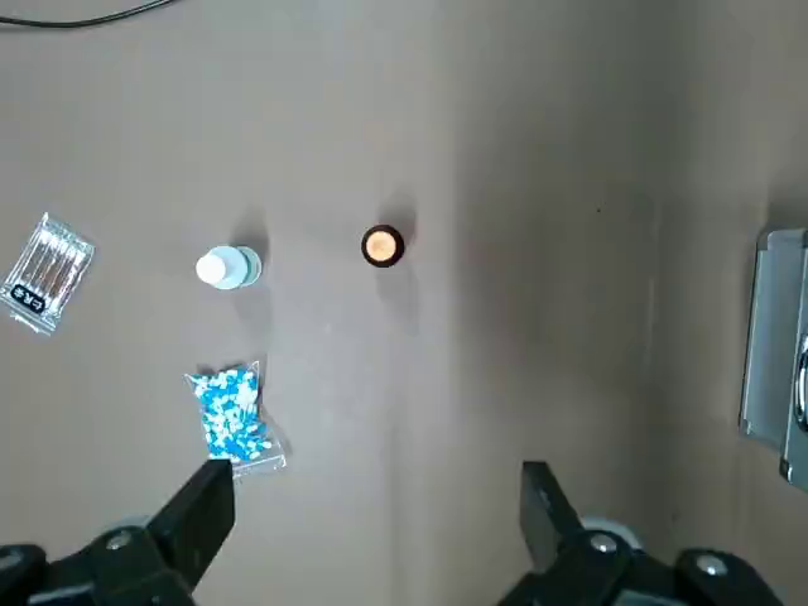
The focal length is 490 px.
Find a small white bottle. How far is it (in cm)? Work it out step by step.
Pixel: (229, 268)
Opposite edges: (229, 246), (229, 289)
Size in the image = 289 - 246 = 43 px
Real size ≈ 4.4 cm
Distance = focal length * real size / size in the image = 490 * 4.4 / 43 = 50.1 cm
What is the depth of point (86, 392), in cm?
59.4
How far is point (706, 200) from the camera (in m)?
0.568
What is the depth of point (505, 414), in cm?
59.7
